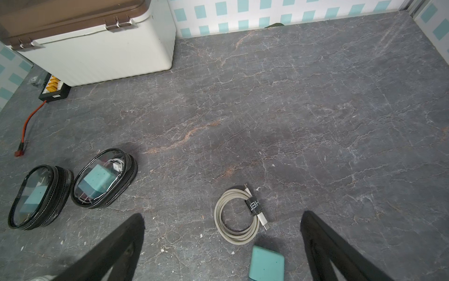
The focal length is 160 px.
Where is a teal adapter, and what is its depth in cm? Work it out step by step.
Location: (265, 264)
Edge pixels: (250, 263), (284, 264)
Apparent span = √((284 - 250)² + (264 - 263)²) = 34 px
Real span ≈ 4.3 cm
Depth = focal length · real span / apparent span = 160 · 4.3 / 34 = 20.2 cm
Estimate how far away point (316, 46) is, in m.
0.376
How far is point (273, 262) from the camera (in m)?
0.202
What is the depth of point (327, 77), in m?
0.335
